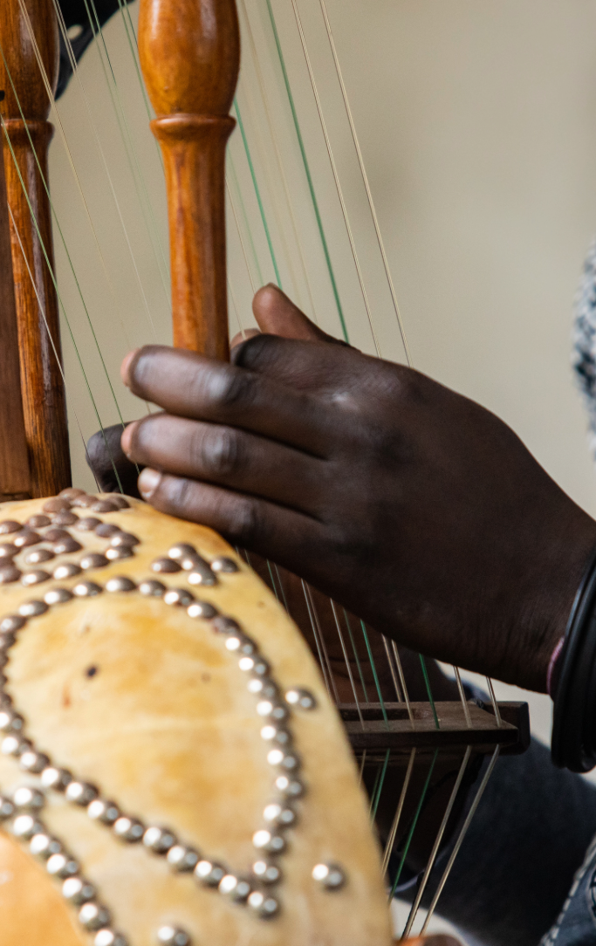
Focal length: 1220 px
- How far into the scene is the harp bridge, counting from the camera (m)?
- ~0.489 m
